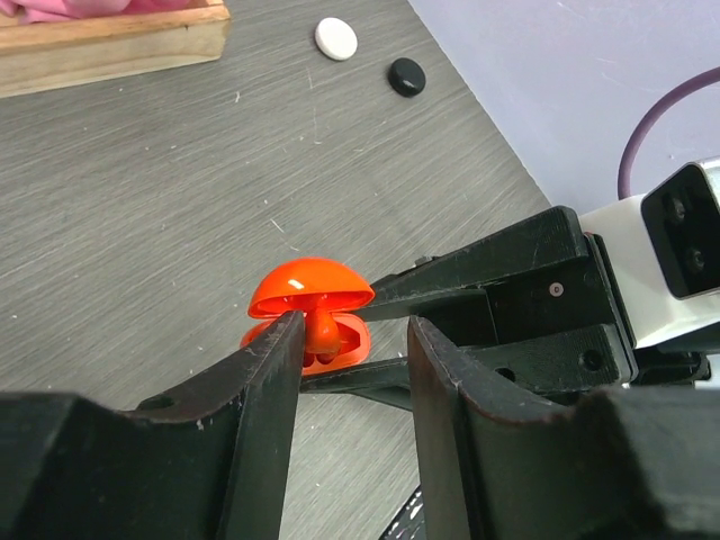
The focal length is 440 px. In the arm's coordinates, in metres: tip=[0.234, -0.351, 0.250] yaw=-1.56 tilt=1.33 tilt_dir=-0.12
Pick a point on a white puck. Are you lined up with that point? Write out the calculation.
White puck: at (335, 38)
Where the gripper would land if it went straight down: (336, 330)
Error right in the picture: about 0.070 m
Error up in the picture: about 0.394 m
Picture right, in the arm's axes = (cos(yaw), sin(yaw)) = (cos(-1.56), sin(-1.56)) = (0.011, -1.000)
Picture up, in the arm's axes = (-sin(yaw), cos(yaw)) = (1.000, 0.011)
Move = error right * picture right + error up * picture up = 0.070 * (0.011, -1.000) + 0.394 * (1.000, 0.011) = (0.395, -0.066) m
Target = tip + move = (0.234, -0.351) + (0.395, -0.066) = (0.629, -0.417) m
Length of the move = sqrt(0.395^2 + (-0.066)^2) = 0.400 m
Lined up (within 0.02 m)? 0.400 >= 0.02, so no
